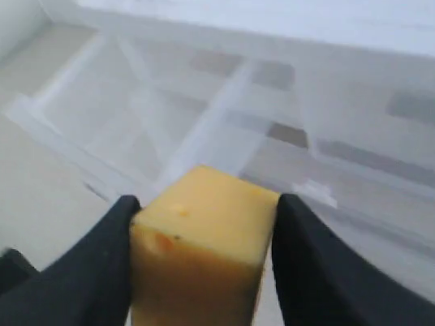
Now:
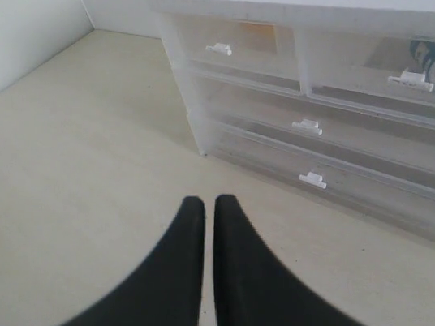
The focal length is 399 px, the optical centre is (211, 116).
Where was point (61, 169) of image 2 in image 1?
[12, 209]
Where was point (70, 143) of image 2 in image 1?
[24, 174]
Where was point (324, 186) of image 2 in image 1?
hidden
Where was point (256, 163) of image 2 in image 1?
hidden
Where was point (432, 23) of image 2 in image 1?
out of view
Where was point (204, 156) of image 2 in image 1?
hidden
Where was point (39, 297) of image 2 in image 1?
out of view
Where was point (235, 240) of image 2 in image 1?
on the gripper
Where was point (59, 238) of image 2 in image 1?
hidden
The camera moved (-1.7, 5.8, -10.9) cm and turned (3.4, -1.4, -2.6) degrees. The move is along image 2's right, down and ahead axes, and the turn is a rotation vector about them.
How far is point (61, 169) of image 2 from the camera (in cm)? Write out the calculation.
Match in image 1: (12, 209)
Lens distortion: small
Corrected for the turn = (12, 209) rotated by (-3.4, 1.4, 2.6) degrees = (17, 224)
Parallax in y = 224 - 169 = 55 px
Pixels from centre = 224 - 116 = 108 px
Depth = (focal length · move down - pixels from centre · move ahead) / parallax = (399 · 5.8 - 108 · (-10.9)) / 55 = (2314.2 - (-1177.2)) / 55 = 3491.4 / 55 = 63.5 cm
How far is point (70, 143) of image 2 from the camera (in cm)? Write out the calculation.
Match in image 1: (24, 174)
Lens distortion: small
Corrected for the turn = (24, 174) rotated by (-3.4, 1.4, 2.6) degrees = (31, 189)
Parallax in y = 189 - 143 = 46 px
Pixels from centre = 189 - 116 = 73 px
Depth = (focal length · move down - pixels from centre · move ahead) / parallax = (399 · 5.8 - 73 · (-10.9)) / 46 = (2314.2 - (-795.7)) / 46 = 3109.9 / 46 = 67.6 cm
